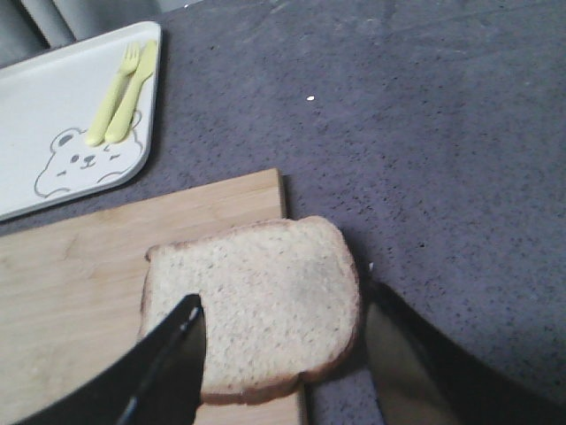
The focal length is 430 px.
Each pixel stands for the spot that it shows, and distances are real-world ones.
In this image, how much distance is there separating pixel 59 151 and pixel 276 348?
1.122ft

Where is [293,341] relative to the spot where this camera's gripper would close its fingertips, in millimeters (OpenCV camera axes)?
(4, 44, 122)

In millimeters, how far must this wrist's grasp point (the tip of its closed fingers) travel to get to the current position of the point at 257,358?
134

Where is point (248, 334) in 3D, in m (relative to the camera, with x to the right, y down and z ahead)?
(-0.018, 0.075, 0.248)

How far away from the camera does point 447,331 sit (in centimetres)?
25.2

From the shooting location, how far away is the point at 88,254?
1.117 feet

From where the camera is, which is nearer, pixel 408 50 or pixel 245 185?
pixel 245 185

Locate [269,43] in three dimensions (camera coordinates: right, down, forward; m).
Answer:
(-0.012, -0.174, 0.480)

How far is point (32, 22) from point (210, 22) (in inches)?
10.71

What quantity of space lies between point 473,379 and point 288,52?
0.432m

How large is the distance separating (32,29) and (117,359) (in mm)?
537

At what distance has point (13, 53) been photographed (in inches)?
24.35

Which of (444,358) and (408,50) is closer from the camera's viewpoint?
(444,358)

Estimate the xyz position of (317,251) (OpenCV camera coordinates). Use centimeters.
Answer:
(2.3, 3.0, 26.7)

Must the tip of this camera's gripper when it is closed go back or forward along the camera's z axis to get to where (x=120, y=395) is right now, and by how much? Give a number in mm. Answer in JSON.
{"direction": "back", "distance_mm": 47}

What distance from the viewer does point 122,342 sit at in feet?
0.943

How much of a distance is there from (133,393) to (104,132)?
42.2cm

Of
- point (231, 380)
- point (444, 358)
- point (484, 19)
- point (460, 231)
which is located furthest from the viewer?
point (484, 19)

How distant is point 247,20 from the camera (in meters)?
0.522

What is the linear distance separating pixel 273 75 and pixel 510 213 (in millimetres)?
261

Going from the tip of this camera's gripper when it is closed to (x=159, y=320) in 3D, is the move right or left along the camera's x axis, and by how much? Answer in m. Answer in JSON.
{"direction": "left", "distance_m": 0.077}

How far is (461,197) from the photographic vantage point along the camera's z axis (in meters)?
0.300

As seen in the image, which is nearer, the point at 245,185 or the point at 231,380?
the point at 231,380

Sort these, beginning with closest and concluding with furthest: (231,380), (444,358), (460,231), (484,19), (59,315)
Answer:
1. (444,358)
2. (231,380)
3. (460,231)
4. (59,315)
5. (484,19)

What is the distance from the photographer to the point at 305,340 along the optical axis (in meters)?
0.237

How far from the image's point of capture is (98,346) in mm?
290

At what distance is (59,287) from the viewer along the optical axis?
329 millimetres
